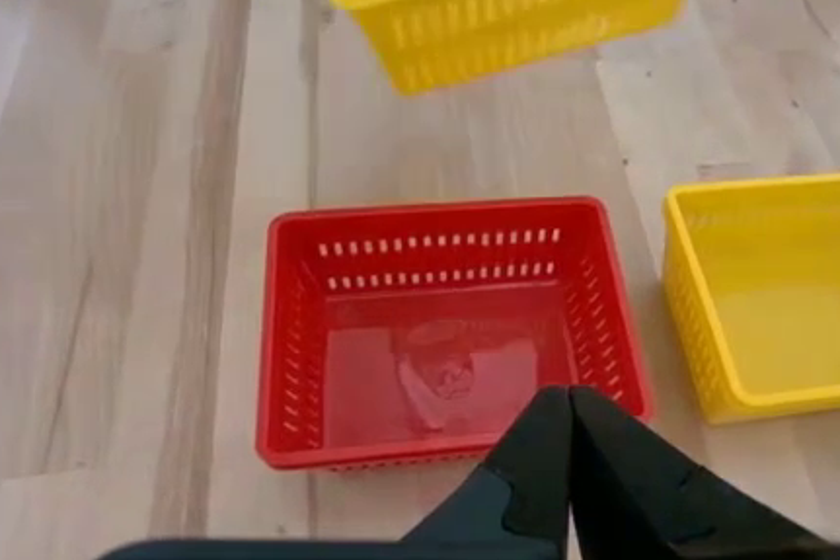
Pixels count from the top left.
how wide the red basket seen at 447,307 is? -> It's about 14.6 centimeters across.
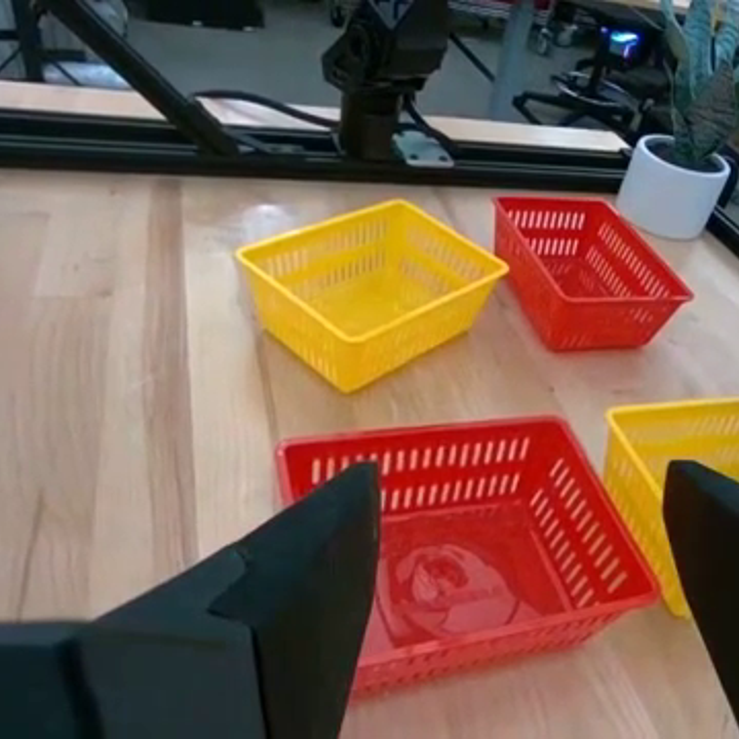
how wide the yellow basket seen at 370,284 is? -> It's about 15.5 centimeters across.
